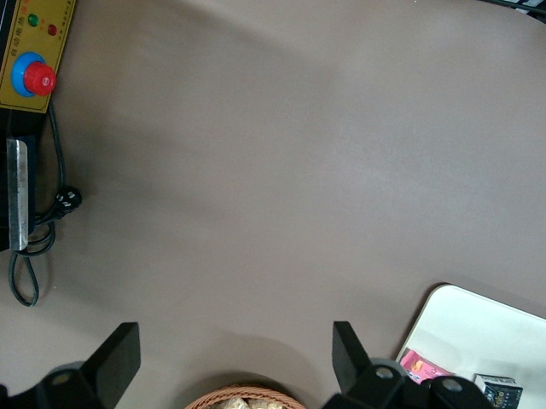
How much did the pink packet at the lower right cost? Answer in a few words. Can't tell from the photo.
Can you tell how far the tray near (x=479, y=324) is from the camera? No need to be exact. Use a full sentence. The tray near (x=479, y=324) lies at roughly 54 centimetres from the camera.
From this vantage point, how far off is the spot at pixel (x=163, y=209)? No need to be exact. Use a full sentence. Measured from the camera, the spot at pixel (x=163, y=209) is 53 centimetres away.
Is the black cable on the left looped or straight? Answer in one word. Looped
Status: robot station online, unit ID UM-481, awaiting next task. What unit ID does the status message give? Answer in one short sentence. The unit ID is UM-481.
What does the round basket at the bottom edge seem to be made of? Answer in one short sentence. It seems to be made of woven wicker.
So how far away from us is the spot at pixel (x=496, y=79) in this picture? No need to be exact. Use a full sentence. In camera coordinates, the spot at pixel (x=496, y=79) has a depth of 49 centimetres.
